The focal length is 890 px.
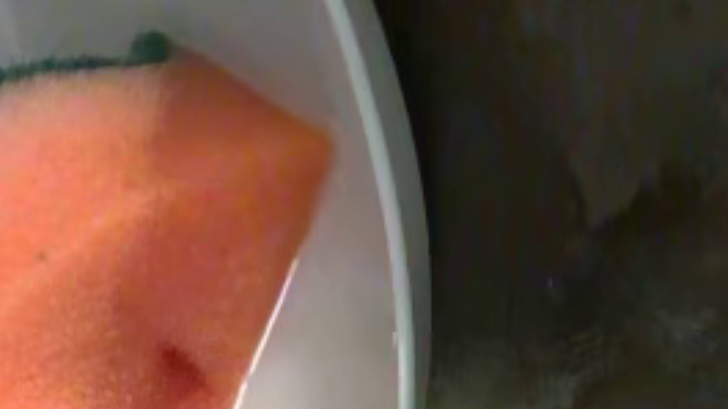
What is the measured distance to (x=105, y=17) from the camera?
4.94 inches

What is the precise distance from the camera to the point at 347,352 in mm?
115

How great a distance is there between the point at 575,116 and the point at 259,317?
5.0cm

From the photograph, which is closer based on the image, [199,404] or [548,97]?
[548,97]

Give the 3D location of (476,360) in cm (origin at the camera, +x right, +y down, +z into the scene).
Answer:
(1.5, 2.0, 11.5)

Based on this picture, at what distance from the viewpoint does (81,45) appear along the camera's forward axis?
0.129m

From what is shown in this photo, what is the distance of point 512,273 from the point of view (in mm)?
109

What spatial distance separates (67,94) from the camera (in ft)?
0.356

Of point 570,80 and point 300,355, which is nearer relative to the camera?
point 570,80

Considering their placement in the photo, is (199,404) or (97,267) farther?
(199,404)

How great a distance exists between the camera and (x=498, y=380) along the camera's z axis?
11.4 cm

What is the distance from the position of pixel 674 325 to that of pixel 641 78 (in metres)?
0.029

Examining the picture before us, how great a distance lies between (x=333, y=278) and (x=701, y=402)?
4.8 centimetres

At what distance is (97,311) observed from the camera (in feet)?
0.352

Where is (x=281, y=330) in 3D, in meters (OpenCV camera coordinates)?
(-0.011, 0.017, 0.122)

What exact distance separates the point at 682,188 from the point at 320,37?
0.149 feet

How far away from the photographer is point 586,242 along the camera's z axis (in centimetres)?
10.3

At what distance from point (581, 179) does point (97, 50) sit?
6.9 centimetres

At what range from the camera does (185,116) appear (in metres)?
0.108

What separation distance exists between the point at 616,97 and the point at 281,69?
41 mm

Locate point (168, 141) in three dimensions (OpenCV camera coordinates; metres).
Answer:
(-0.022, -0.007, 0.106)
